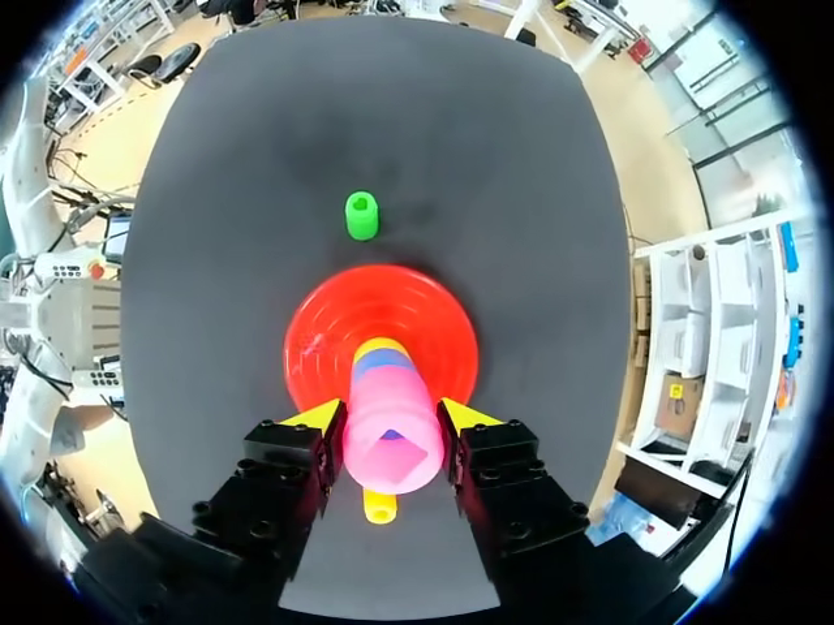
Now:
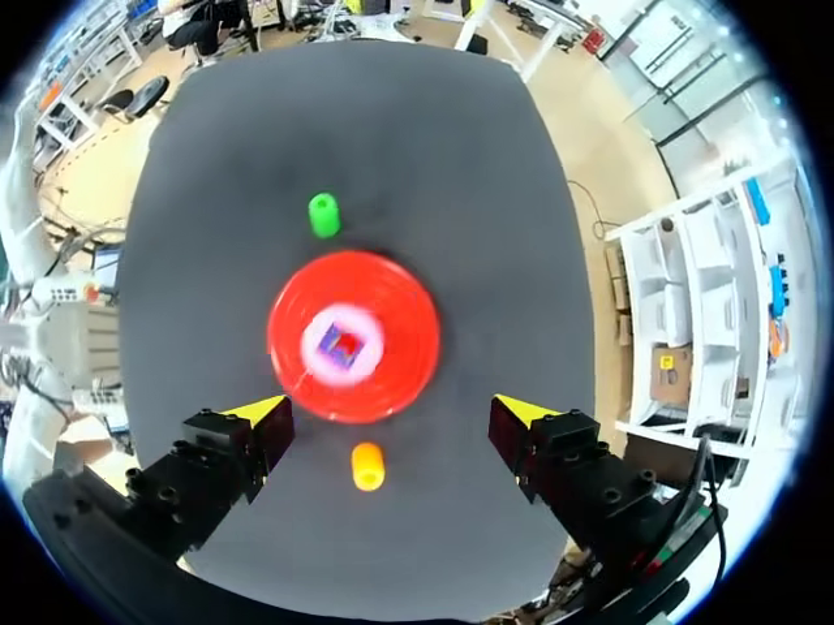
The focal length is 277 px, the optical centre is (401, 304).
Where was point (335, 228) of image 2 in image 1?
[372, 232]
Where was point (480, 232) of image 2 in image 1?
[528, 252]
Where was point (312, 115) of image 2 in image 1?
[352, 98]
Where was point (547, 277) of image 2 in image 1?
[589, 308]
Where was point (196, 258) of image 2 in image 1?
[212, 249]
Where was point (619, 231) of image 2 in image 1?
[650, 249]
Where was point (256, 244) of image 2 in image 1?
[280, 240]
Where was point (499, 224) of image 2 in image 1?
[549, 245]
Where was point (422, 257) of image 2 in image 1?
[466, 274]
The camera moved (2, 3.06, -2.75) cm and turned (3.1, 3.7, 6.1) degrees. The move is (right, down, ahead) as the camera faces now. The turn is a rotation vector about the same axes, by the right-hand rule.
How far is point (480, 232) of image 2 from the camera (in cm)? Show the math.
Match in image 1: (528, 252)
Lens distortion: too large to triangulate
Estimated depth ≈ 30.9 cm
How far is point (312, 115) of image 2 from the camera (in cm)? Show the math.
Match in image 1: (352, 98)
Lens distortion: too large to triangulate
Estimated depth ≈ 29.8 cm
